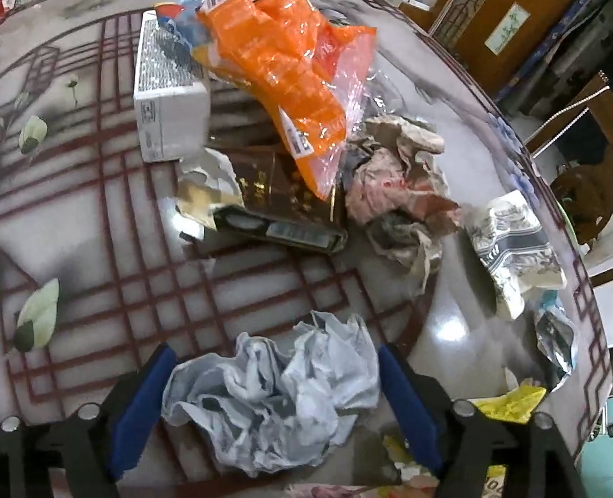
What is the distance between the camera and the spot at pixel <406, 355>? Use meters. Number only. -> 0.16
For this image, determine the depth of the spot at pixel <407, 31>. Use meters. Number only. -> 0.36
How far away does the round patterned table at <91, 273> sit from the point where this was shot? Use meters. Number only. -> 0.12
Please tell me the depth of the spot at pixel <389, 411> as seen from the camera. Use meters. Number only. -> 0.14
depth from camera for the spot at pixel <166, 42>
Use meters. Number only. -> 0.13
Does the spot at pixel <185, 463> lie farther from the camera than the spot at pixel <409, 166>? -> no
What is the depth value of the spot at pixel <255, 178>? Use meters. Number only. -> 0.15
